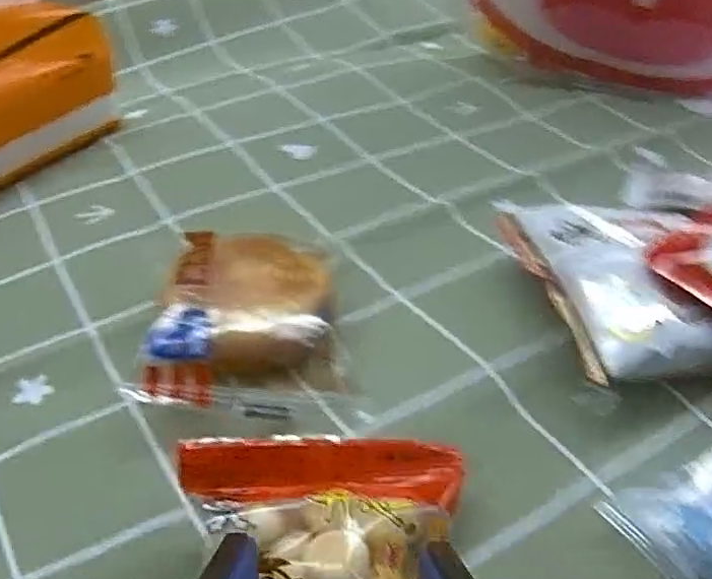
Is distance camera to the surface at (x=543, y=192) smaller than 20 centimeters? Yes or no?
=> No
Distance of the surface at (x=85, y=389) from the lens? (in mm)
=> 230 millimeters
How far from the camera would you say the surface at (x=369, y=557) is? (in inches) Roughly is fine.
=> 6 inches
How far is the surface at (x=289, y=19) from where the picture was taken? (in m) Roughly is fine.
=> 0.50 meters
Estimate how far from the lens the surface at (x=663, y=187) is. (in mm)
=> 332 millimeters
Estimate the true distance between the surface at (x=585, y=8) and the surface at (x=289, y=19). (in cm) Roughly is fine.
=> 20 centimeters
